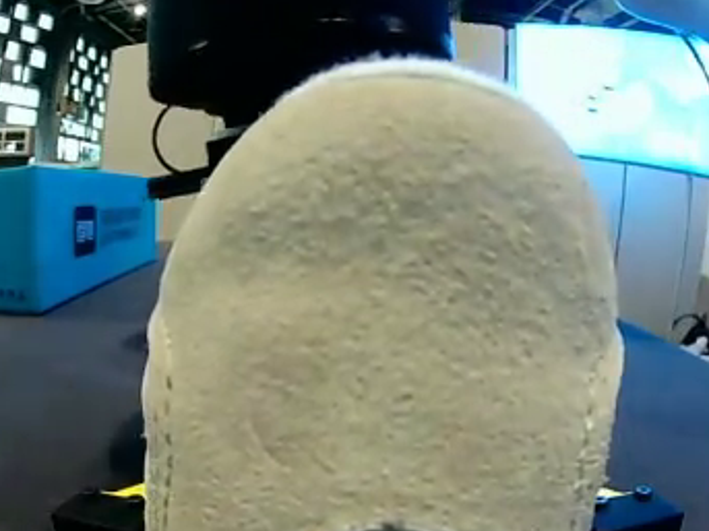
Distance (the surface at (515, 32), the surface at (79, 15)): 6.378m
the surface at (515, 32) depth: 1.823m
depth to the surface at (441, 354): 0.045m
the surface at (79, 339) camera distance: 0.290m
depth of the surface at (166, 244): 0.906m
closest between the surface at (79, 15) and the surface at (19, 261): the surface at (19, 261)
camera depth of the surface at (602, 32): 1.560m
